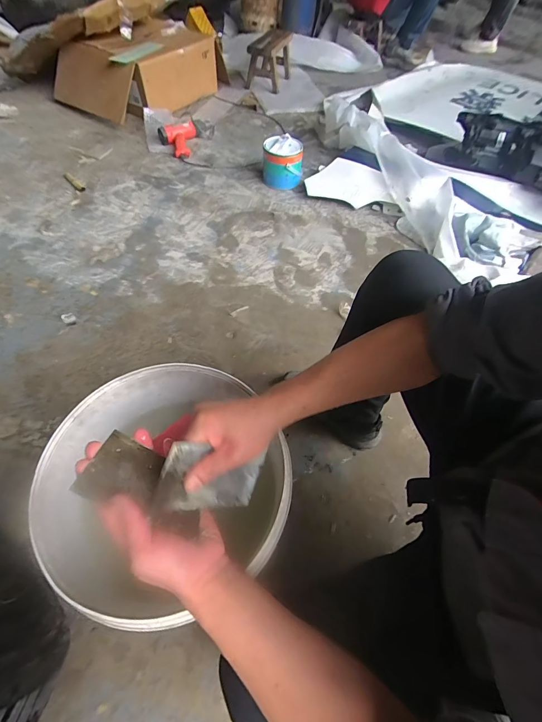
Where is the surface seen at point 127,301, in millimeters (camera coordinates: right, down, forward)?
(-450, -186, 1052)

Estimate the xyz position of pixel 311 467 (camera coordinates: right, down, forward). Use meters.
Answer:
(0.096, 0.254, 0.799)

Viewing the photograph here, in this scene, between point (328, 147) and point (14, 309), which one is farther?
point (328, 147)

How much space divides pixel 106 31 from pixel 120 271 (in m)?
1.275

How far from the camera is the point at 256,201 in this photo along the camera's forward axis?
1372 millimetres

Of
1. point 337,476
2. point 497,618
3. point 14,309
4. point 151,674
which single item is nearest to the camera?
point 497,618

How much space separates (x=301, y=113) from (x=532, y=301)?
209.9cm

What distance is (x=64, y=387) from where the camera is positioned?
885 millimetres

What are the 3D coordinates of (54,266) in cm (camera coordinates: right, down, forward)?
(-71.8, -31.3, 111.3)

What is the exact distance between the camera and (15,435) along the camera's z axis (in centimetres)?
80.7

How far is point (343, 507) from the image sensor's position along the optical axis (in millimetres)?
757

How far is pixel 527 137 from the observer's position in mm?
1360

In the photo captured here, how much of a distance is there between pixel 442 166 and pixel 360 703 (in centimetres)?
178.2

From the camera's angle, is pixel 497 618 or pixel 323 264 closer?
pixel 497 618

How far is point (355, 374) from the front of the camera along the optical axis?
373 mm

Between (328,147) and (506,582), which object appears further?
(328,147)

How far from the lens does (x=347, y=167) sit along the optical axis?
1446mm

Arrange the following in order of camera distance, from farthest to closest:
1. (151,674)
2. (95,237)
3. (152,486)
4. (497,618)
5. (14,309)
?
(95,237)
(14,309)
(151,674)
(152,486)
(497,618)

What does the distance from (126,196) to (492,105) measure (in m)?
2.152

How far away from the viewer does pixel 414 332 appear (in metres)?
0.371

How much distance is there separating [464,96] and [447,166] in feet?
3.226

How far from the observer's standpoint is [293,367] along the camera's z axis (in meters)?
0.967

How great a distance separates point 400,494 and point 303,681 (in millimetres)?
579
